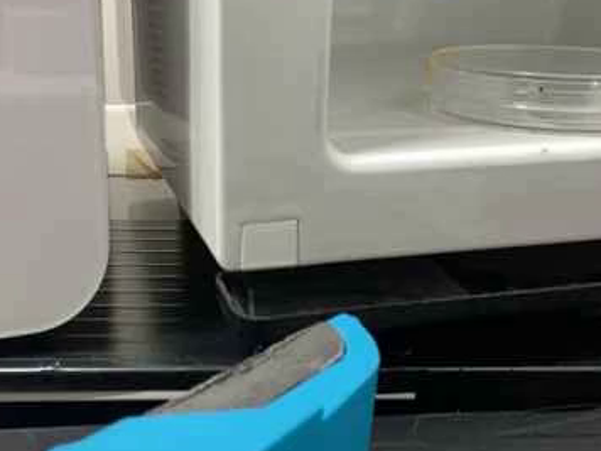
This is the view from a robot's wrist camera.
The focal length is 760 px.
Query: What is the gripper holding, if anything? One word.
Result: Nothing
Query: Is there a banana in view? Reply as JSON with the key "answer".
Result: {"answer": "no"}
Query: What is the depth value of point (323, 12)?
Result: Around 21.9 centimeters.
Query: distance between the spot seen at (270, 178) and point (237, 191)?
Result: Just about 1.1 centimeters.
Query: Out of point (542, 12) and the spot seen at (270, 178), which one is the farther away?
Result: Point (542, 12) is farther.
Query: Along the viewing direction, how far away is point (237, 191)?
Result: Close to 23.2 centimeters.
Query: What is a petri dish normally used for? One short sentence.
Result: It is used to grow and observe cells or microbes.
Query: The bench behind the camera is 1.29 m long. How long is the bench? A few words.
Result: 1.29 m long
